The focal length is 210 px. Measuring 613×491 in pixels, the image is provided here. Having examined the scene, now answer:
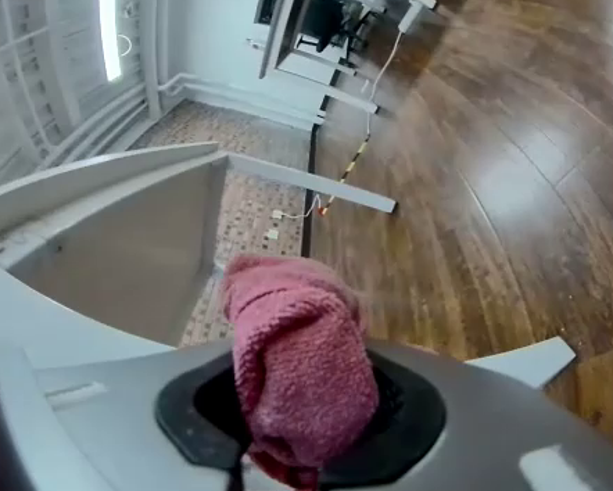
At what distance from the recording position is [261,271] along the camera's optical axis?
0.317 ft

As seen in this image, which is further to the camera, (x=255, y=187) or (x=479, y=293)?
(x=255, y=187)

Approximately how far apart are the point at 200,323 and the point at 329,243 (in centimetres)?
114.8

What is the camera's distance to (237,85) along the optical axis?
8.502ft

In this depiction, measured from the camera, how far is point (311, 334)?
6.7 cm

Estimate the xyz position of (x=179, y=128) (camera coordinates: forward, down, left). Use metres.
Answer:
(2.428, -1.631, 1.803)

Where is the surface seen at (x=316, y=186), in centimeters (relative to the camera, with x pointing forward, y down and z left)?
(77.0, -22.3, -4.0)

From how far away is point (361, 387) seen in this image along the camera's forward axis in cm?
6.7

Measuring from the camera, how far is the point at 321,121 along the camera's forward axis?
2.923 metres

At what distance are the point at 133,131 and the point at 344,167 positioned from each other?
291.9 cm

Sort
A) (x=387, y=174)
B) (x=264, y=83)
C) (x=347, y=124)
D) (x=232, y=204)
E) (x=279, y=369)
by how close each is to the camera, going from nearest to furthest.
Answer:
(x=279, y=369) → (x=387, y=174) → (x=347, y=124) → (x=232, y=204) → (x=264, y=83)

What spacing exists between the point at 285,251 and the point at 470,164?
165.9 cm

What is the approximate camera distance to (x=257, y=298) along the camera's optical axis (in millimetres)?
79

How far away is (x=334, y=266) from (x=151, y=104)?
3.343 meters

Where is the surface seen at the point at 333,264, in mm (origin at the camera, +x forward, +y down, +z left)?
(1400, 127, -182)

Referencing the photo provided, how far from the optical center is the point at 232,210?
2029mm

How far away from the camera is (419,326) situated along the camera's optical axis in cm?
58.8

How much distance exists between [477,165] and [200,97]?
3902 mm

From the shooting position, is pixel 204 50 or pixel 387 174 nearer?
pixel 387 174

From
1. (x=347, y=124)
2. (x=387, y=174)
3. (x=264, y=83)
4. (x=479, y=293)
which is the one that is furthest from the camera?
(x=264, y=83)

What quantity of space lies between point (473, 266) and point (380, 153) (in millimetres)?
812

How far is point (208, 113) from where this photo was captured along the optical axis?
9.159ft

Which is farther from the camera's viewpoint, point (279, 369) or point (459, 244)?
point (459, 244)
